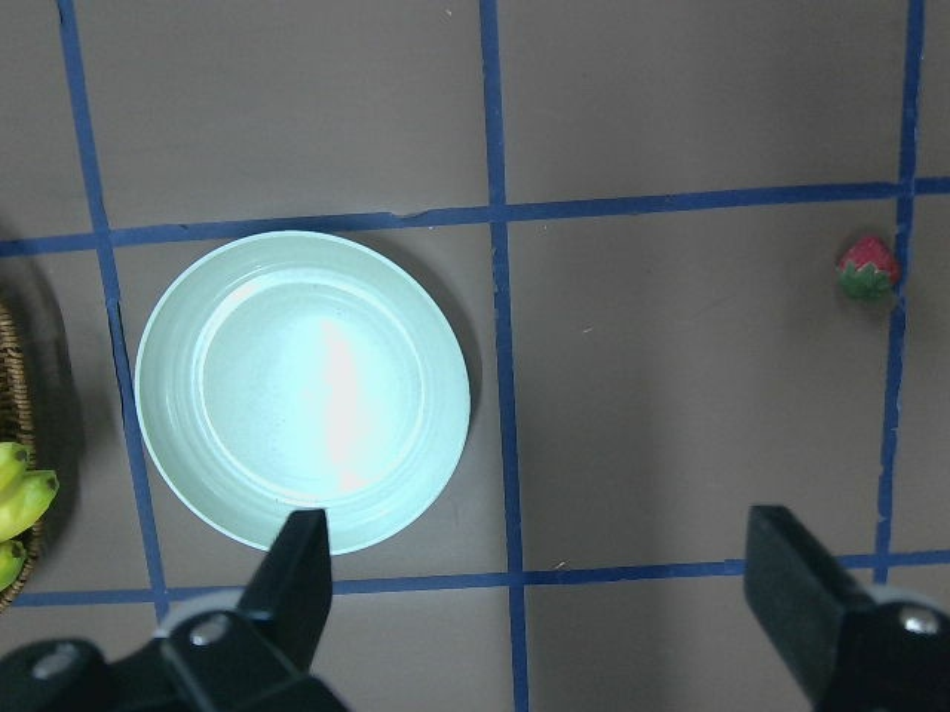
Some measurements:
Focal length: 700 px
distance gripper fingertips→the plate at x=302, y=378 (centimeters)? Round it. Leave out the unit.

30

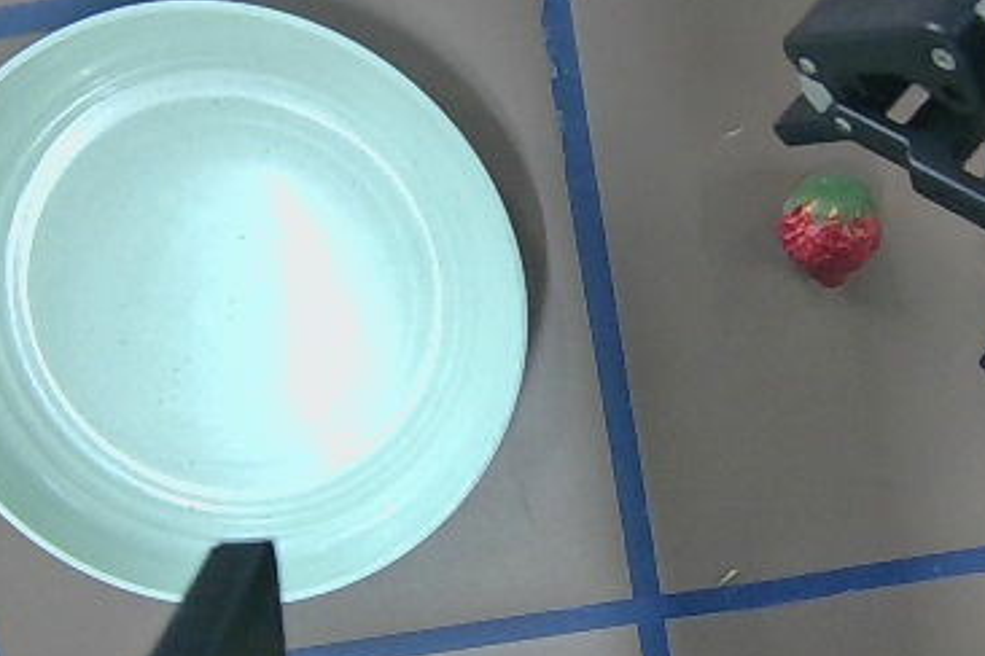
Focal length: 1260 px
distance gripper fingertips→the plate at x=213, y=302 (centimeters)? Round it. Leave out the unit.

29

